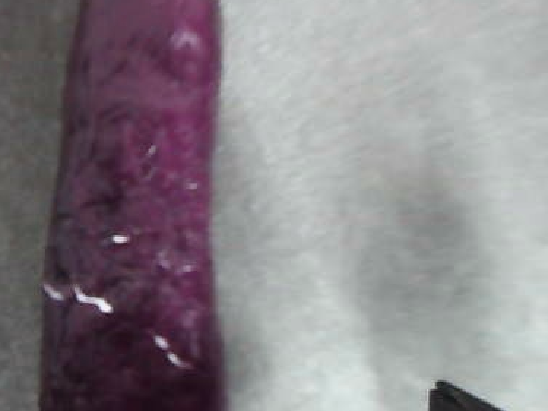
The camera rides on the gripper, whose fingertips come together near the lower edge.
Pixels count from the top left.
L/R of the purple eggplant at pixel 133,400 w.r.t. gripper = Left.
